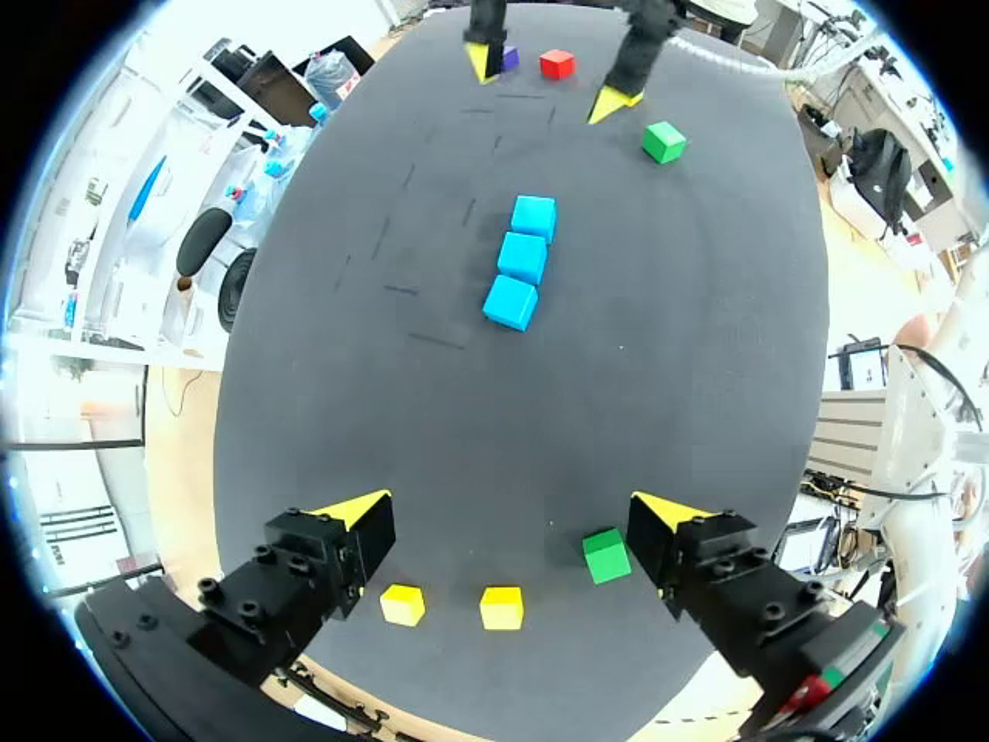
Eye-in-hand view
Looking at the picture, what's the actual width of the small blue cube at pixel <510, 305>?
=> Maybe 35 mm.
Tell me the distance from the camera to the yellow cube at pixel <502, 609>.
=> It's 213 mm away.
